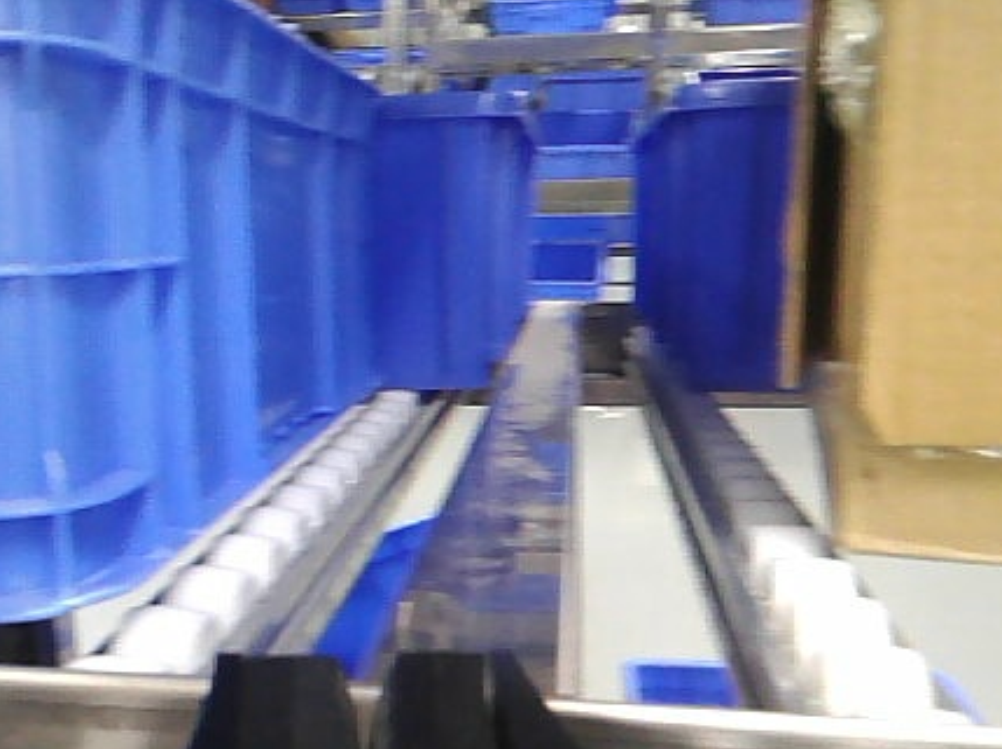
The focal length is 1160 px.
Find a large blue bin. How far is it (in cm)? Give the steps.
Position in the image: (715, 157)
Edge pixels: (699, 386), (718, 80)
Size in pixels = √((718 − 699)² + (386 − 80)²) = 307 px
Actual size ≈ 17.4 cm
Depth = focal length × actual size / size in pixels = 1160 × 17.4 / 307 = 65.7 cm
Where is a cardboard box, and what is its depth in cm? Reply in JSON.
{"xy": [954, 194], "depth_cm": 32.8}
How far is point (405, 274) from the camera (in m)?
0.679
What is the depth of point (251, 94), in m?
0.409
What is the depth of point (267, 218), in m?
0.449
